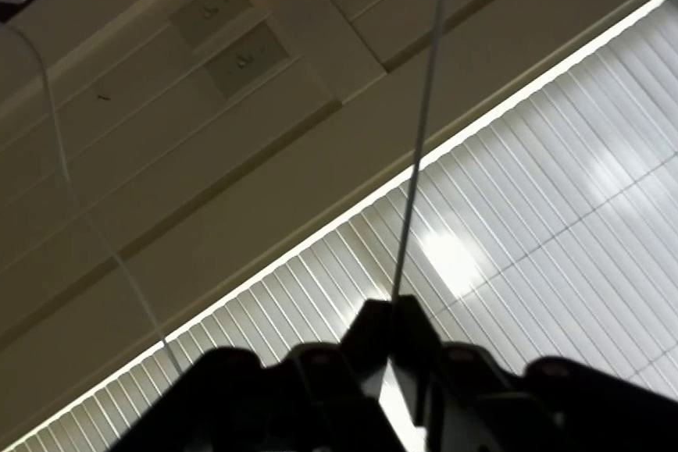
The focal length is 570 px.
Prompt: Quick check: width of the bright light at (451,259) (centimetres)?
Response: 5.1 cm

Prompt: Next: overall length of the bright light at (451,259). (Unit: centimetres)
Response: 9.0 cm

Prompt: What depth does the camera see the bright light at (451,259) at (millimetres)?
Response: 790 mm

